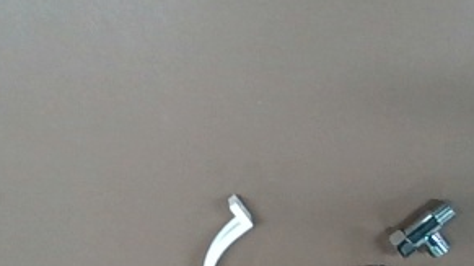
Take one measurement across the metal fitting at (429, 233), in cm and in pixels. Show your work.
Actual size: about 5.8 cm
Edge pixels: (404, 256), (456, 211)
Size in pixels = sqrt((456 - 404)^2 + (256 - 211)^2) = 69 px
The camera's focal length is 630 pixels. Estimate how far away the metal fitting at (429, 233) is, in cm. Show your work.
Distance from the camera = focal length * actual size / size in pixels = 630 * 5.8 / 69 = 53.0 cm
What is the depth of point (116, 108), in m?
0.537
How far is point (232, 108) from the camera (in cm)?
53.4
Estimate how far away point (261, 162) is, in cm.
54.8
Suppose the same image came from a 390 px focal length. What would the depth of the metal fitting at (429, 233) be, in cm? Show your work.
Distance from the camera = focal length * actual size / size in pixels = 390 * 5.8 / 69 = 32.8 cm
